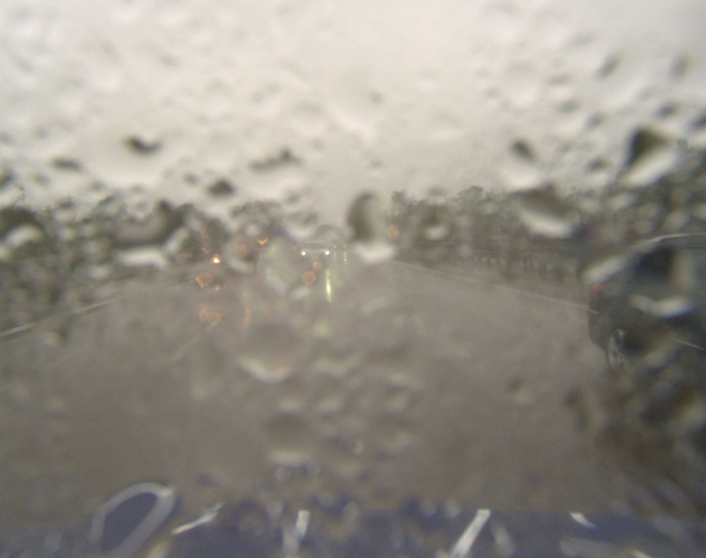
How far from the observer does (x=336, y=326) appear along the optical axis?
9.55 m

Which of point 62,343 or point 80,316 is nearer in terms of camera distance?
point 62,343

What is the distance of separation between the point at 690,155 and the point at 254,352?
43.1 metres

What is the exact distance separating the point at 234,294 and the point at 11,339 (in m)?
7.64

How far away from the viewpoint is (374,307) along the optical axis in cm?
1292

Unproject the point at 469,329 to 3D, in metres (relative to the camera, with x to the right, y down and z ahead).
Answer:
(1.92, 0.85, 9.53)

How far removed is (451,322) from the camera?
1036 cm

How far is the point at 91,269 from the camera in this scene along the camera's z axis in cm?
2186

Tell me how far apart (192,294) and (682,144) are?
45.1 meters

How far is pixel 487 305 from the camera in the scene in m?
10.6

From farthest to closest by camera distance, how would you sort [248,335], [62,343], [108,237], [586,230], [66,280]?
[586,230]
[108,237]
[66,280]
[62,343]
[248,335]

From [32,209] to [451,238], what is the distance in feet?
91.3

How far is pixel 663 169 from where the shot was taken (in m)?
47.4

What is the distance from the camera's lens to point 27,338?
9.33m

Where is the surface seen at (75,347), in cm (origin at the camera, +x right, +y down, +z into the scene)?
(-470, 115, 859)

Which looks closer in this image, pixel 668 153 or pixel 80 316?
pixel 80 316

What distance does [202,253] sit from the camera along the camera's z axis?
46.0m

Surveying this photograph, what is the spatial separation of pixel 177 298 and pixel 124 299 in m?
1.96

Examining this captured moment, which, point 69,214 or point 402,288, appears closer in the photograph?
point 402,288

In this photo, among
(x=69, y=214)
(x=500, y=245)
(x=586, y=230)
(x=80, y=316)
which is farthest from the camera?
(x=586, y=230)

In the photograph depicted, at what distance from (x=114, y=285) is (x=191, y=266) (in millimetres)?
15569

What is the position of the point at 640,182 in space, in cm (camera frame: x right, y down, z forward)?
(2440, -851, 4814)

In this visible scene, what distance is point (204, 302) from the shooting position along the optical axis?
47.6 ft
